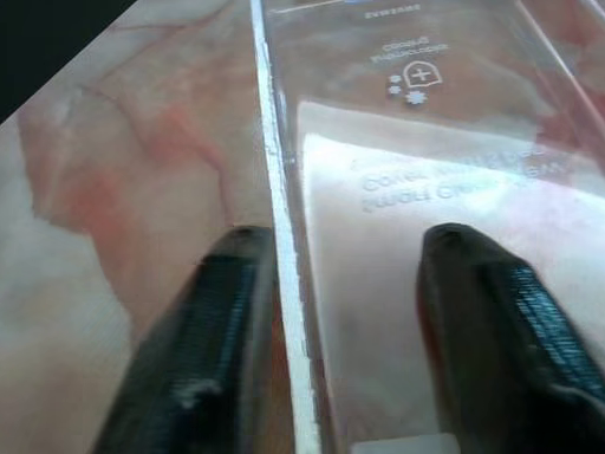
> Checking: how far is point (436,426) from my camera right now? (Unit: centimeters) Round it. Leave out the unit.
9
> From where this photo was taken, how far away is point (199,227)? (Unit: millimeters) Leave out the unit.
128
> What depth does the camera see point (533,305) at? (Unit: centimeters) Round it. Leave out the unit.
7
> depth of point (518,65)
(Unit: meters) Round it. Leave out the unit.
0.14
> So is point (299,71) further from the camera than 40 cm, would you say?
no
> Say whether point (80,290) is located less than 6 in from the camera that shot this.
yes
